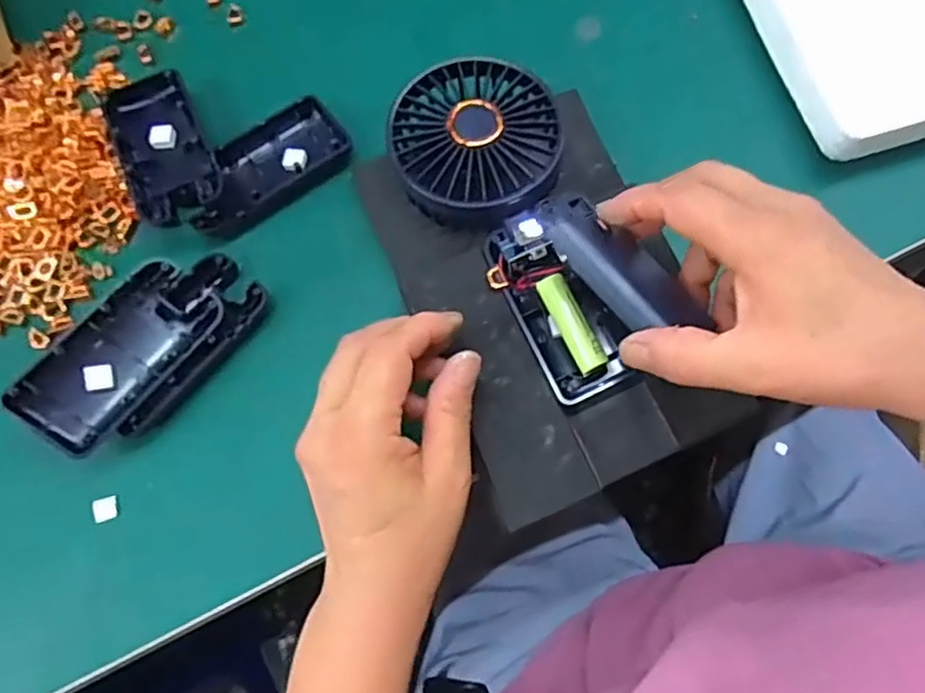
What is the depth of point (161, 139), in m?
0.350
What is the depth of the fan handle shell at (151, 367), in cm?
32.0
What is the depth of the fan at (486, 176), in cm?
33.7
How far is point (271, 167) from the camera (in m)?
0.358
